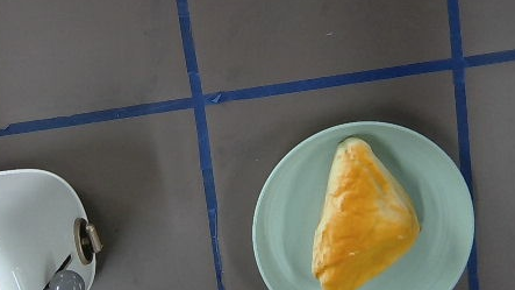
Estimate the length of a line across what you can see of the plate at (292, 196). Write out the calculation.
Physical span ≈ 20.2 cm
Edge pixels: (268, 288), (456, 167)
Span in the image = √((456 - 268)² + (288 - 167)²) = 224 px
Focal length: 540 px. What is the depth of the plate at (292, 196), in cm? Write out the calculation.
Distance from the camera = focal length × physical span / span in the image = 540 × 20.2 / 224 = 48.7 cm
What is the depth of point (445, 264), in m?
0.503
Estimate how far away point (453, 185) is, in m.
0.486
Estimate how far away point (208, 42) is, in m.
0.485
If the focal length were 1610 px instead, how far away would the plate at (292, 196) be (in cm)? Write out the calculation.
Distance from the camera = focal length × physical span / span in the image = 1610 × 20.2 / 224 = 145.2 cm
